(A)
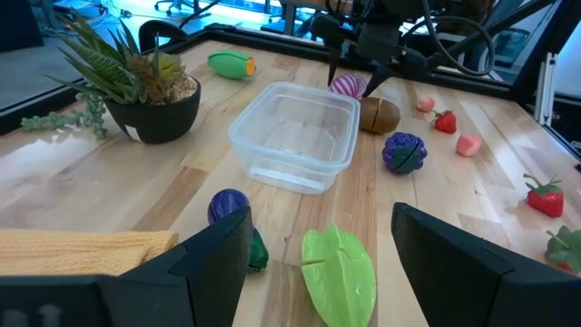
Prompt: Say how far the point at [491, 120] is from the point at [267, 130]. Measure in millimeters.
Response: 430 millimetres

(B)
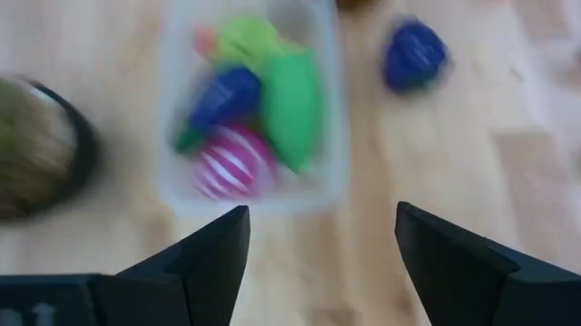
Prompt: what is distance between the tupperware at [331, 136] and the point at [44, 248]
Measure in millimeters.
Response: 248 millimetres

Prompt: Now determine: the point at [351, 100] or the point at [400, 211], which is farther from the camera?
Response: The point at [351, 100]

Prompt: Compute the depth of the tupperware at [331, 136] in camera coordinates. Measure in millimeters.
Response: 244 millimetres

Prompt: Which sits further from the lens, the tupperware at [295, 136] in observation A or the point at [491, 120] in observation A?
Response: The point at [491, 120] in observation A

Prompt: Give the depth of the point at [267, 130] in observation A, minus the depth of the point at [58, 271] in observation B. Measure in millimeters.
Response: 161 millimetres

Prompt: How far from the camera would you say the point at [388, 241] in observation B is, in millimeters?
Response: 225 millimetres

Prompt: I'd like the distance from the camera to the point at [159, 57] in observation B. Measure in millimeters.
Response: 264 millimetres

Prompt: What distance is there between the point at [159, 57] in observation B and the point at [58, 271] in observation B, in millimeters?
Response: 196 millimetres

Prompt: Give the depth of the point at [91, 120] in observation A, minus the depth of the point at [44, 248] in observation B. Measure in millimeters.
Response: 91 millimetres

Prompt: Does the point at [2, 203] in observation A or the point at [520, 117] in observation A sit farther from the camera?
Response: The point at [520, 117] in observation A

